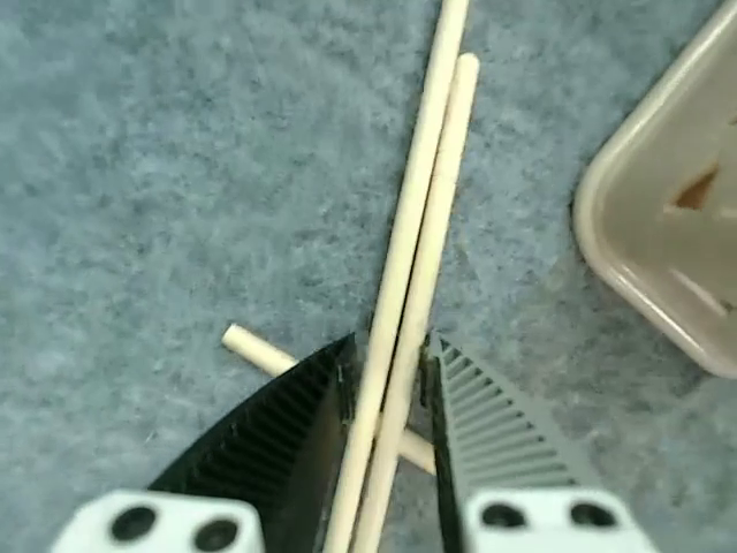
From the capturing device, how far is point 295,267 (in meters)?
0.115

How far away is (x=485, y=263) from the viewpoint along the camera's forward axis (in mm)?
119

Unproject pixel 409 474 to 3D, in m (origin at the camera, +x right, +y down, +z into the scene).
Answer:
(0.010, 0.048, 0.127)

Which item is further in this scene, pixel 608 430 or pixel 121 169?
pixel 608 430

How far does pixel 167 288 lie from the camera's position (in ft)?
0.372

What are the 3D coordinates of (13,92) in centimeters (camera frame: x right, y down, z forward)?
(-7.2, -3.7, 10.4)

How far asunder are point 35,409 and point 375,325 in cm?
7.7

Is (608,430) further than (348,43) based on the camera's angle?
Yes

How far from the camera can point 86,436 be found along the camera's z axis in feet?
0.382

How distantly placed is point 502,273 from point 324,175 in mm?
46

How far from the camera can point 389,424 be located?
122mm

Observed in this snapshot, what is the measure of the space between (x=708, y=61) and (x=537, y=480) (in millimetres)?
99

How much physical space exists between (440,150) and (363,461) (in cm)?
7.3

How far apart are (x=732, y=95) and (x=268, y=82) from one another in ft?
0.335

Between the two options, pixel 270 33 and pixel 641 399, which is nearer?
pixel 270 33

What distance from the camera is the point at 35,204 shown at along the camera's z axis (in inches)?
4.25

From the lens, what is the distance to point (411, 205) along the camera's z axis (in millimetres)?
113

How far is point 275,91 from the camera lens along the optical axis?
109mm

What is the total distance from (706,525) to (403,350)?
9.6 centimetres

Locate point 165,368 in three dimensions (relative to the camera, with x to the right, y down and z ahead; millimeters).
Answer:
(-45, 20, 116)

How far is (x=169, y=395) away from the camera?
11.7cm
